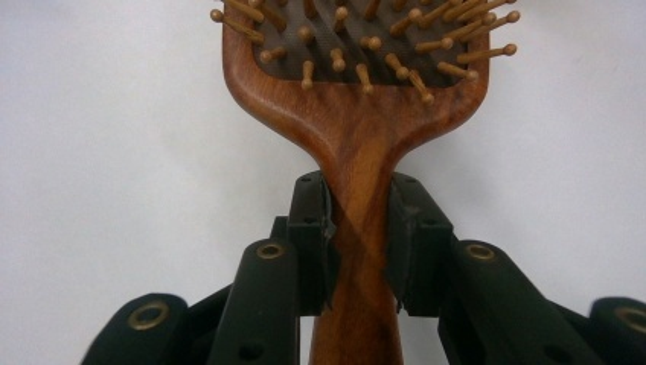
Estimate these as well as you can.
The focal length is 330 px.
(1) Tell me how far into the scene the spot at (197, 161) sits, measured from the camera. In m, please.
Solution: 0.169m.
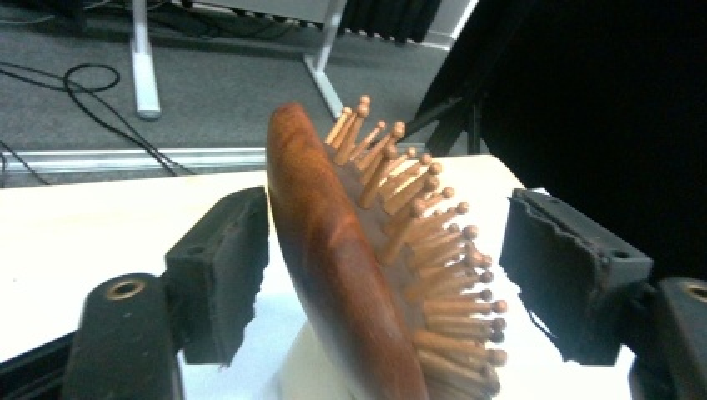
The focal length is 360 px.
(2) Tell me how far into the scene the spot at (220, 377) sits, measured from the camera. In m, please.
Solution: 0.234m.
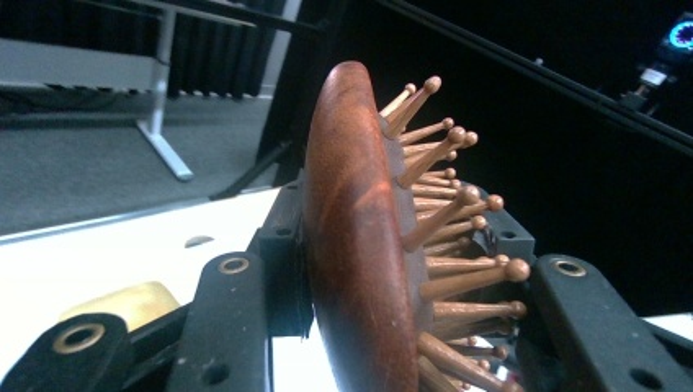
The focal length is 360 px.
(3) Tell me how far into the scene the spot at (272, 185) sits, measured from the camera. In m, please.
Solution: 1.748m.
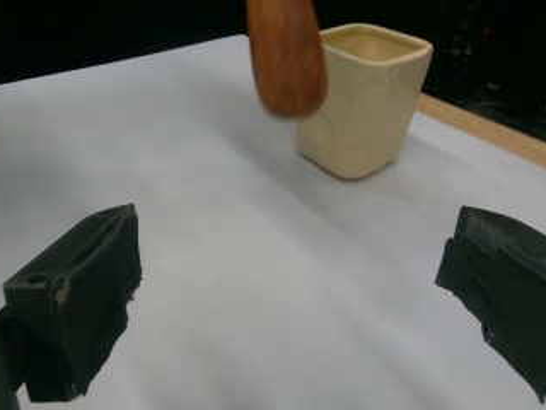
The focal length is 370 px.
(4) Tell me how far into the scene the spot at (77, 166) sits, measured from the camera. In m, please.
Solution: 0.342m.
